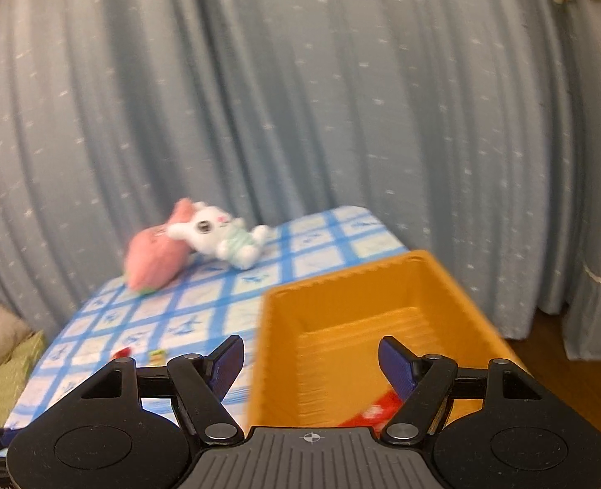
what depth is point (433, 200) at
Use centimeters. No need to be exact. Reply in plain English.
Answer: Measured from the camera, point (433, 200) is 88 centimeters away.
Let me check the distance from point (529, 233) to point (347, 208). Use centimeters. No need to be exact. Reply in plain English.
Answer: Point (529, 233) and point (347, 208) sit about 68 centimeters from each other.
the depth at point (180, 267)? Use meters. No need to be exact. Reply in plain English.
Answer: Point (180, 267) has a depth from the camera of 0.67 meters.
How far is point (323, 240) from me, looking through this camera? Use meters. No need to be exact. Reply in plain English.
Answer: The range from the camera to point (323, 240) is 0.65 meters.
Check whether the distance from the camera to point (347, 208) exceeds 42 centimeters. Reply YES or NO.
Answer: YES
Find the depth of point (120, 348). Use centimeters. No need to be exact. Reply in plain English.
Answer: From where the picture was taken, point (120, 348) is about 46 centimeters away.
